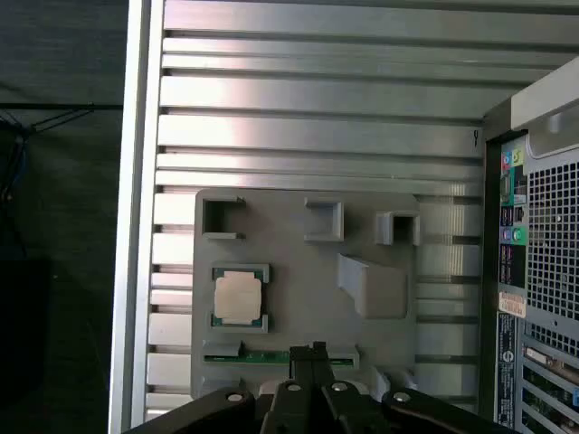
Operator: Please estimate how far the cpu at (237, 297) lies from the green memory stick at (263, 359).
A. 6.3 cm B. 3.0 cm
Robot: A
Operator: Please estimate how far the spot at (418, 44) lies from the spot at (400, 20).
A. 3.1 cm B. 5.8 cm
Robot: A
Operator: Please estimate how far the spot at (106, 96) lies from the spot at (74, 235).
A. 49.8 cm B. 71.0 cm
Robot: A
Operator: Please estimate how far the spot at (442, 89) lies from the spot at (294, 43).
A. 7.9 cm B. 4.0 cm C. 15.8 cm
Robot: C
